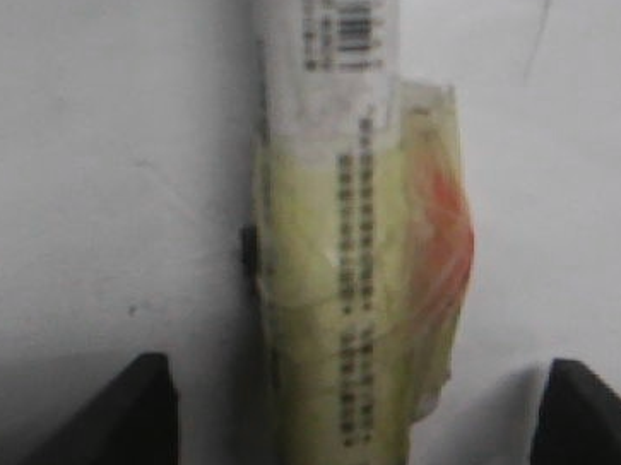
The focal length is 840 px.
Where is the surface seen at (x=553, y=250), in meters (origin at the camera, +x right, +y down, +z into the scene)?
(0.037, 0.003, 0.127)

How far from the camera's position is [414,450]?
132 mm

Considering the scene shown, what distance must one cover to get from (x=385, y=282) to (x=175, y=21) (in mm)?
45

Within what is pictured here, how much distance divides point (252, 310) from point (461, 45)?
0.049 metres

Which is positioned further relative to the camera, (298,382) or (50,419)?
(50,419)

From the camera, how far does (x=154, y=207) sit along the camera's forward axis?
119mm

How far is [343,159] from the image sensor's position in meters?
0.090

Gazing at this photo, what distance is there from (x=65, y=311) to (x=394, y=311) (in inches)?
2.01

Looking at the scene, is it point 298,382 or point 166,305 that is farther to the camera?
point 166,305

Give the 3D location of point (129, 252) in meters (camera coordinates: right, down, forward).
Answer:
(-0.025, 0.003, 0.121)

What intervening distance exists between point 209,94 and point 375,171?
3.2 centimetres

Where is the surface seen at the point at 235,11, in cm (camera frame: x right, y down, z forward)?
(-1.0, -2.9, 11.0)

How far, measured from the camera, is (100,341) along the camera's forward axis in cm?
12.5

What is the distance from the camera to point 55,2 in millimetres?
108

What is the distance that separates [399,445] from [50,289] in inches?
2.10

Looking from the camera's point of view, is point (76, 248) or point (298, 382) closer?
point (298, 382)

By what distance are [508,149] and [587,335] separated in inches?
1.35

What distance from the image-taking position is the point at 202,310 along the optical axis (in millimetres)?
126

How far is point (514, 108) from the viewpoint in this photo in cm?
11.8

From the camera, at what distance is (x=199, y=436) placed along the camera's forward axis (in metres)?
0.091

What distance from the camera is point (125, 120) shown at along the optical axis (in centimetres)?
11.4
